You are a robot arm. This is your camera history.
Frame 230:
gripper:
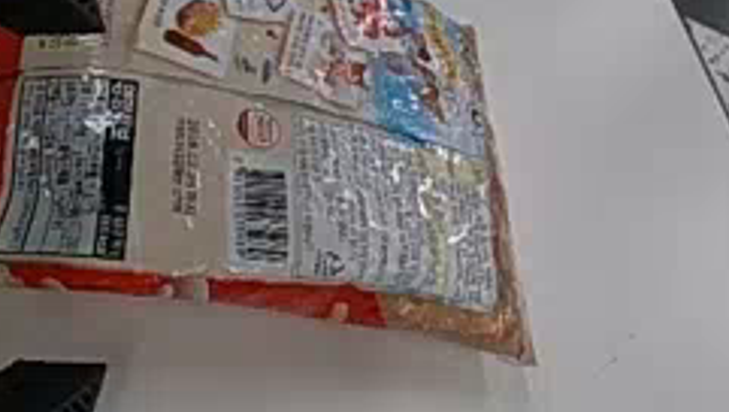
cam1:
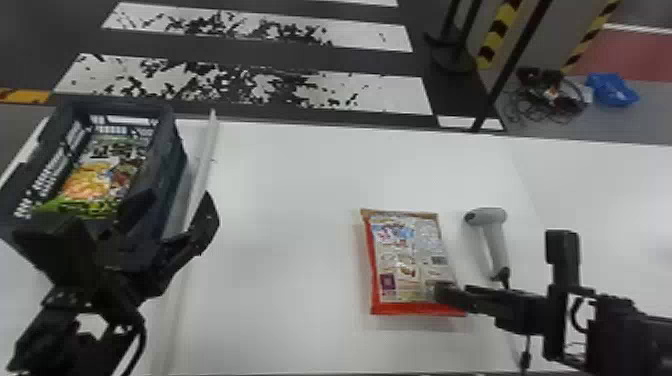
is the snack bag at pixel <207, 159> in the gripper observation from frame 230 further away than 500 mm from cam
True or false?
false
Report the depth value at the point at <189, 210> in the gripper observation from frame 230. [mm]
approximately 192 mm
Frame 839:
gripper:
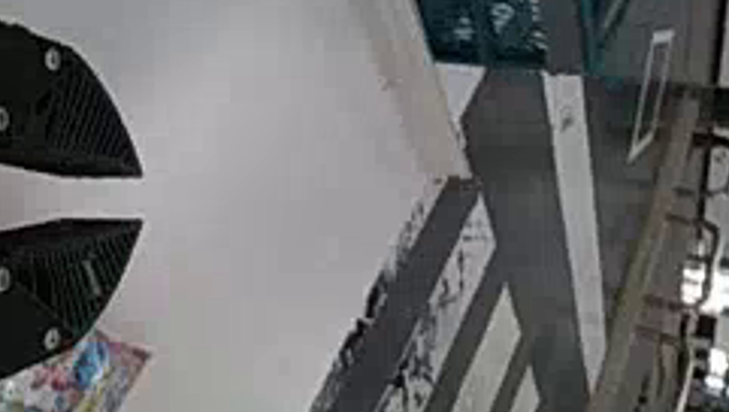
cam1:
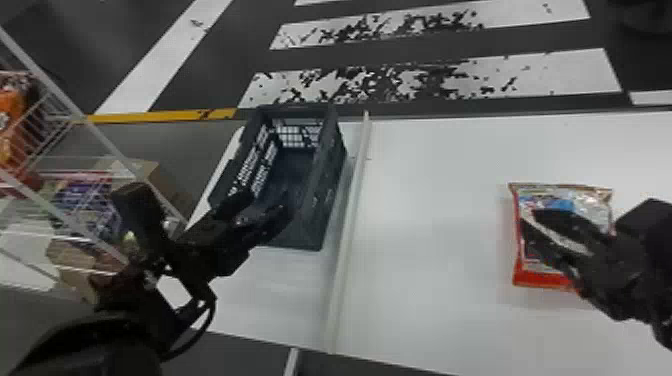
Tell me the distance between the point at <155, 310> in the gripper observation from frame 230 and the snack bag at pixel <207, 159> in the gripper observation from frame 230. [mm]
approximately 58 mm
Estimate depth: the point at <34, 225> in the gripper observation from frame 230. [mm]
approximately 178 mm
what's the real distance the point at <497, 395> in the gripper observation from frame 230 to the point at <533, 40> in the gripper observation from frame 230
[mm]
approximately 251 mm
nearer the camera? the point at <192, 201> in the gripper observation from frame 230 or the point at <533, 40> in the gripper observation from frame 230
the point at <192, 201> in the gripper observation from frame 230
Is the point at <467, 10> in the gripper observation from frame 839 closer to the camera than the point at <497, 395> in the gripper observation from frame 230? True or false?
false
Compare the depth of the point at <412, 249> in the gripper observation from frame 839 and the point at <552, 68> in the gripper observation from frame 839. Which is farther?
the point at <412, 249> in the gripper observation from frame 839
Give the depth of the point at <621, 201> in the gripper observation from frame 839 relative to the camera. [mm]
approximately 5770 mm
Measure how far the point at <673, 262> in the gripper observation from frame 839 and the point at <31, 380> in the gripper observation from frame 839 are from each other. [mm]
approximately 8607 mm
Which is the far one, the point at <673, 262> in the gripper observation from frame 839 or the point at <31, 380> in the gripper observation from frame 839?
the point at <673, 262> in the gripper observation from frame 839
